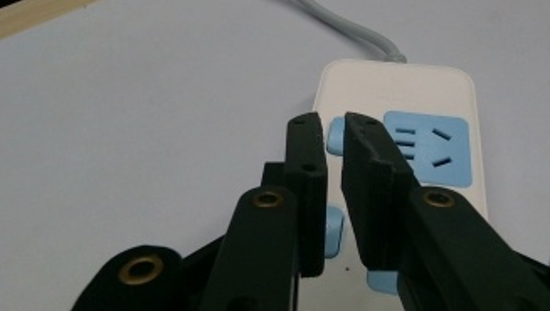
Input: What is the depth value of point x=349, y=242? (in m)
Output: 0.123m
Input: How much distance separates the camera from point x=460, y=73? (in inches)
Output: 6.3in
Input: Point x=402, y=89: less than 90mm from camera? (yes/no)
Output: No
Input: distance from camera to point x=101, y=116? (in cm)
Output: 21.9cm
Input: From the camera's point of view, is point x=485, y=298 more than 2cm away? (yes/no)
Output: Yes
